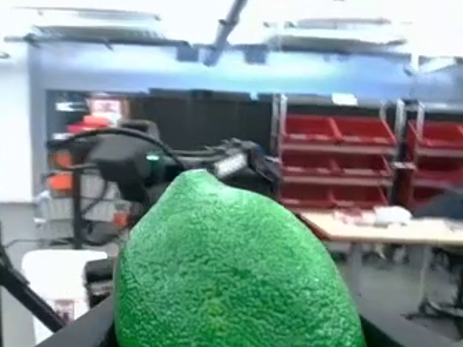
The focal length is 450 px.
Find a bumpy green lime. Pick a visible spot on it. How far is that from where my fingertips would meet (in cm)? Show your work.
Where the fingertips would meet: pixel (230, 309), depth ≈ 10.9 cm
Bumpy green lime: pixel (240, 321), depth ≈ 7.6 cm
Forward = object depth - fingertip depth = 7.6 - 10.9 = -3.3 cm
Right of the fingertips ≈ -0.1 cm
Down from the fingertips ≈ -0.4 cm
Total distance = sqrt(forward^2 + right^2 + down^2) = sqrt((-3.3)^2 + (-0.1)^2 + (-0.4)^2) = 3.3 cm
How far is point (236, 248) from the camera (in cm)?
8.1
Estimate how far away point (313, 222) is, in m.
2.702
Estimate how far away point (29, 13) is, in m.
4.868
